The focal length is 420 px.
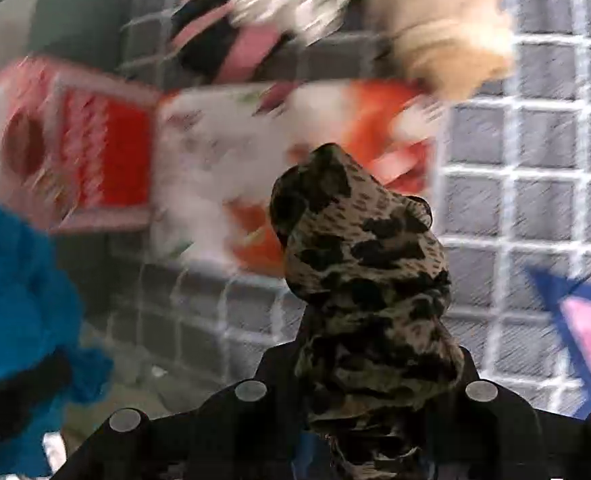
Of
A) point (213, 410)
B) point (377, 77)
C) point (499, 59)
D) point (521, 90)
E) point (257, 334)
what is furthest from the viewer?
point (257, 334)

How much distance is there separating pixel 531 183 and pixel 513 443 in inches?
6.27

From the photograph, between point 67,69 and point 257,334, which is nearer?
point 67,69

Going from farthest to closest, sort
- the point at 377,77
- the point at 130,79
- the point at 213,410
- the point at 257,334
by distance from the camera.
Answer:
the point at 130,79, the point at 257,334, the point at 377,77, the point at 213,410

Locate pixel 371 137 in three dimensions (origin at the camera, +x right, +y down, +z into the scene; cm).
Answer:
(2.8, -3.9, 15.3)

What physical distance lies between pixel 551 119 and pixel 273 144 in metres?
0.138

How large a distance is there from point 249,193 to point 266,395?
10.8 centimetres

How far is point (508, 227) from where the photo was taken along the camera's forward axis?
0.189 meters

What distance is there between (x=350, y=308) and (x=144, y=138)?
0.554 ft

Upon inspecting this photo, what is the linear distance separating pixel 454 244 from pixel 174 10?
0.262 metres

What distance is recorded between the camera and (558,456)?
0.062 meters

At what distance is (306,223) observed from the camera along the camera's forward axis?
9.7 centimetres

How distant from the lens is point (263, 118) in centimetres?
17.4

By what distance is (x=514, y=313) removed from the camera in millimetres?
188

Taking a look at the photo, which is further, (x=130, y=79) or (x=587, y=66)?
(x=130, y=79)

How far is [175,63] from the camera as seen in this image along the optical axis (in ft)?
0.911

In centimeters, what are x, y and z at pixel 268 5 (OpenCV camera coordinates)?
(-1.8, -11.8, 18.9)

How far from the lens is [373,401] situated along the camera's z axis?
79 millimetres

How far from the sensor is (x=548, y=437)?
0.065 m

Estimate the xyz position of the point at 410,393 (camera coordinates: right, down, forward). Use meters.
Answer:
(0.022, 0.032, 0.079)

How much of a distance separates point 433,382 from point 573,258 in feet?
0.477

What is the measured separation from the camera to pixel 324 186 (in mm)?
98

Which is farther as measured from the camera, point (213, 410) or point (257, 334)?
point (257, 334)
